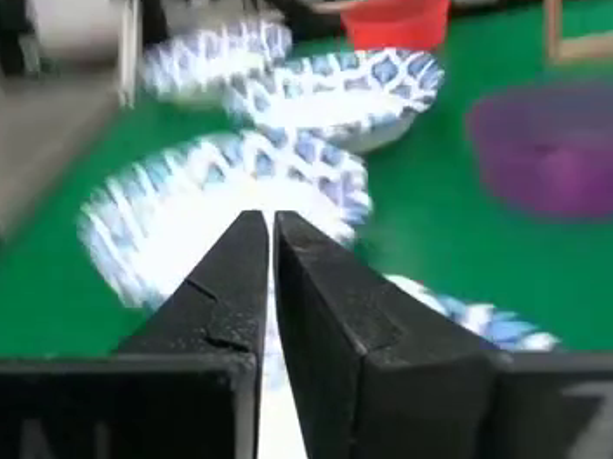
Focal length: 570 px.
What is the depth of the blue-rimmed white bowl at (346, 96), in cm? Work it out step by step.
True size ≈ 20.4 cm
Edge pixels: (228, 111), (434, 96)
Apparent size = √((434 - 228)² + (111 - 96)²) = 207 px
Distance from the camera = focal length · true size / apparent size = 570 · 20.4 / 207 = 56.2 cm
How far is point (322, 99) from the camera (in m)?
0.53
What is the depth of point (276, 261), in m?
0.10
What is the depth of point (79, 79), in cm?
87.0
